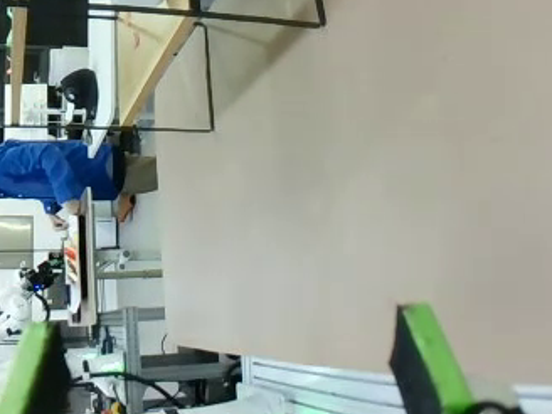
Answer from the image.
When the surface at [216, 310] and the surface at [517, 233] are compared by camera distance, the farther is the surface at [216, 310].
Seen from the camera, the surface at [157, 64] lies at a depth of 72.8 cm.
Compared with the surface at [211, 118], the surface at [118, 320] is farther from the lens by 150.3 cm.
The estimated depth of the surface at [371, 360] from the camera is 59.8 cm.
Seen from the camera, the surface at [409, 219] lies at a depth of 54.1 cm.
